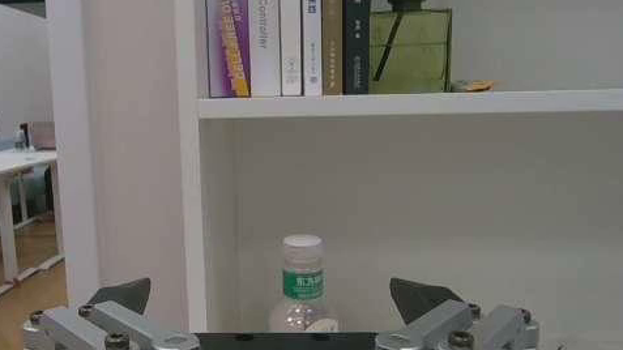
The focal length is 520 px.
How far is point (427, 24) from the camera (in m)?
0.541
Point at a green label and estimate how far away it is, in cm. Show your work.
Location: (299, 286)
Edges: (284, 285), (323, 285)
Apparent size = 323 - 284 = 39 px
Physical size ~ 3.8 cm
Distance = focal length * physical size / apparent size = 520 * 3.8 / 39 = 50.7 cm
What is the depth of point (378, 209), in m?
0.705
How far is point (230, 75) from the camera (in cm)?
52.3
